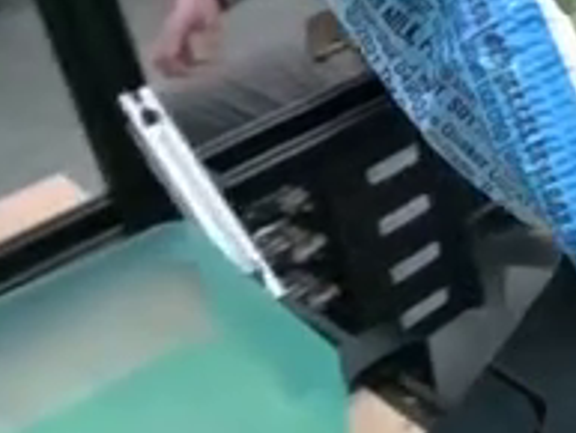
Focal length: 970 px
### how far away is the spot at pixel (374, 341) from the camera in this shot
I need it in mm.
around 501 millimetres

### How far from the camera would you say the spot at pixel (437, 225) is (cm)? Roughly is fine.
around 75 centimetres

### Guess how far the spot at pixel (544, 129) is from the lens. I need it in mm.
around 82 millimetres

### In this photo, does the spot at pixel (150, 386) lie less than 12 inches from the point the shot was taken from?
no

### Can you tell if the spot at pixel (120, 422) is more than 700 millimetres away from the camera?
no

